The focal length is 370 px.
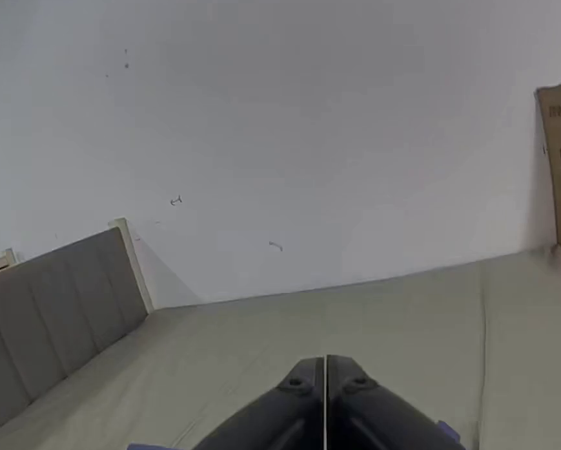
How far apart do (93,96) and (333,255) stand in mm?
1123

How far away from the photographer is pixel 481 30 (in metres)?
0.899

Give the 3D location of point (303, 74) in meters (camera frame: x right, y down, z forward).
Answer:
(0.066, -0.471, 1.082)

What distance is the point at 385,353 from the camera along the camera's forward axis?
711 mm

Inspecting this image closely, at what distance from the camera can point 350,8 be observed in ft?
3.263

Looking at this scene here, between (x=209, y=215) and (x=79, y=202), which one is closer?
(x=209, y=215)

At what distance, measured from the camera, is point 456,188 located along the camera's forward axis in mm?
1032

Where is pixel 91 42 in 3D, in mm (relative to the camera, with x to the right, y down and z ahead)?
(-791, -728, 1264)

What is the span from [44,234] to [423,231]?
1.648 metres

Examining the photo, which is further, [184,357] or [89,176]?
[89,176]

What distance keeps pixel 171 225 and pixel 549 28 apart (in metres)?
1.472

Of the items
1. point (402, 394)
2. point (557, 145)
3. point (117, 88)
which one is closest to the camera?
point (402, 394)

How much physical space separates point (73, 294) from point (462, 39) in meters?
1.445

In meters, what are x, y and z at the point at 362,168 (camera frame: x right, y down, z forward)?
(0.251, -0.174, 1.098)

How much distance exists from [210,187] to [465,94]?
88.6cm

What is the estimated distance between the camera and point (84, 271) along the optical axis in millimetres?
1113

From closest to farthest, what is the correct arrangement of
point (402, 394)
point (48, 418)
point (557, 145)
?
point (402, 394) < point (48, 418) < point (557, 145)

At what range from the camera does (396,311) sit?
2.883 ft

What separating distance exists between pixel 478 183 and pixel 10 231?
2.152 meters

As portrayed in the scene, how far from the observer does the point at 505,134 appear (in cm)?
95.2

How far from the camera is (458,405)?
49.3cm

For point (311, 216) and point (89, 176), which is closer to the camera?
point (311, 216)

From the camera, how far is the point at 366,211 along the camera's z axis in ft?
3.686
